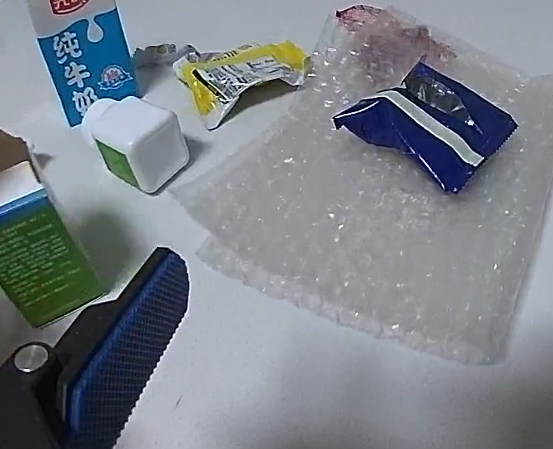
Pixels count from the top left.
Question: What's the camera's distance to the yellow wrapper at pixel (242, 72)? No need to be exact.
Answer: 34 cm

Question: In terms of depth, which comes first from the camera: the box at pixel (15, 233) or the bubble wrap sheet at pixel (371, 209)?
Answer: the box

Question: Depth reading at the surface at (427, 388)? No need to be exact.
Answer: 20 cm

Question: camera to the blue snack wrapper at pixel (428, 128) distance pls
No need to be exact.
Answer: 26 cm

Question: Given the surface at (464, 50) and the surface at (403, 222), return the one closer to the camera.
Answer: the surface at (403, 222)

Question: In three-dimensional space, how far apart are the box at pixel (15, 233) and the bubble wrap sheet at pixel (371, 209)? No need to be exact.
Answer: 18 cm

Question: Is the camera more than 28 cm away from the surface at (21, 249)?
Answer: no

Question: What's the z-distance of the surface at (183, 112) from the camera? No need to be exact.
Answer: 36 cm

